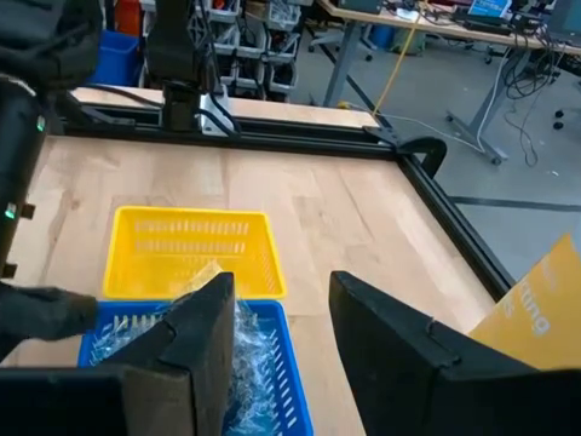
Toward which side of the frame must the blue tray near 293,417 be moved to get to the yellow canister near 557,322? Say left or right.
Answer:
Right
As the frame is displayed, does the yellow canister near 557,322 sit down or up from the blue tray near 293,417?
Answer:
Up
